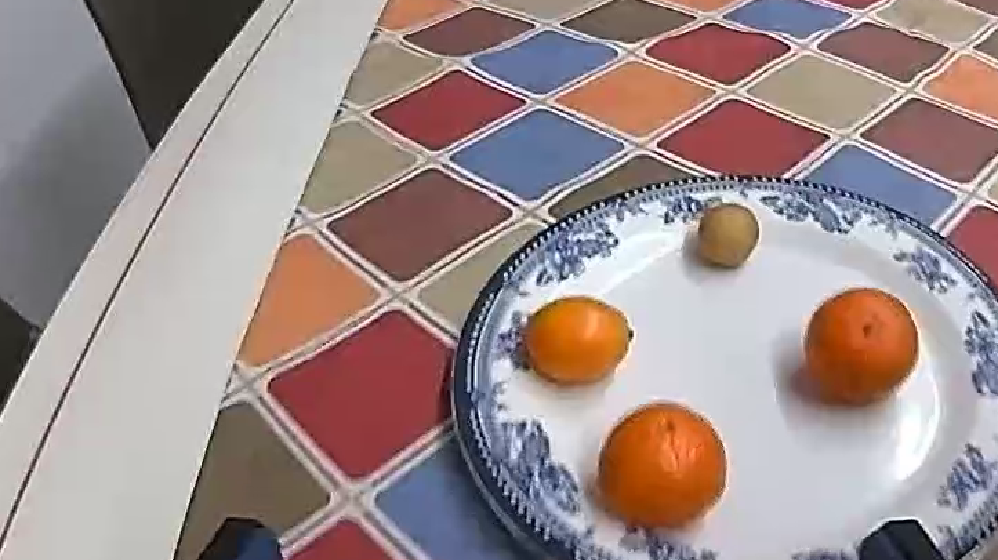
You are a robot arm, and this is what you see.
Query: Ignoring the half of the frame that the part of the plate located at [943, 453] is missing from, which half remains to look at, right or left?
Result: Right.
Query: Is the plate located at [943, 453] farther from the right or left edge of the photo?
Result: Left.
